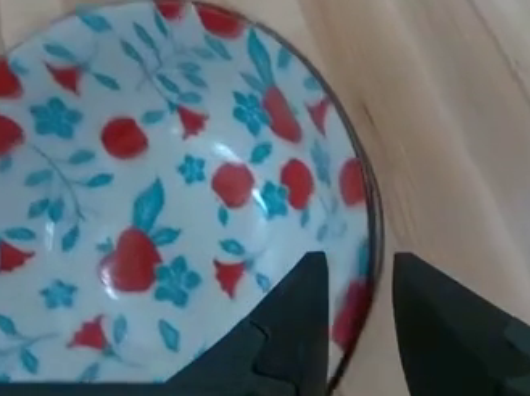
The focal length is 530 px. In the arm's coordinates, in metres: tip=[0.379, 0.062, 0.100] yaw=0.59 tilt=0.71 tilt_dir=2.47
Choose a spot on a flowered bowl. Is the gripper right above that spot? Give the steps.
Flowered bowl: pixel (144, 169)
Going straight down, the gripper lands at: (362, 271)
Error right in the picture ~ -0.074 m
Error up in the picture ~ 0.039 m
Picture right, in the arm's axes = (cos(yaw), sin(yaw)) = (cos(0.59), sin(0.59)) = (0.831, 0.556)
Picture up, in the arm's axes = (-sin(yaw), cos(yaw)) = (-0.556, 0.831)
Move = error right * picture right + error up * picture up = -0.074 * (0.831, 0.556) + 0.039 * (-0.556, 0.831) = (-0.083, -0.009) m
New position = tip + move = (0.379, 0.062) + (-0.083, -0.009) = (0.296, 0.053) m
Length of the move = sqrt((-0.083)**2 + (-0.009)**2) = 0.083 m
Lined up (within 0.02 m)? 0.083 >= 0.02, so no
